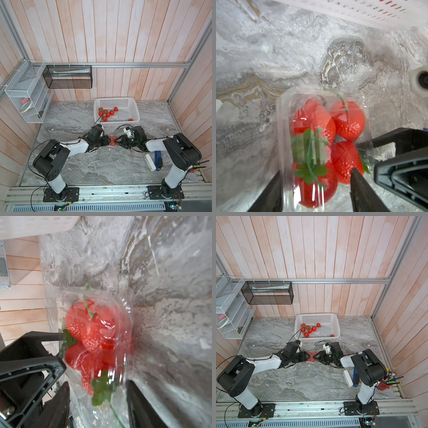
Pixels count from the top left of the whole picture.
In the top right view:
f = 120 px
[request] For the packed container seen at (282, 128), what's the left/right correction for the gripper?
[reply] Close to 1.3 inches to the left.
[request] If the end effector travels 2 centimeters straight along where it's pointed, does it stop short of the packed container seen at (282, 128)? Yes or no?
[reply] Yes
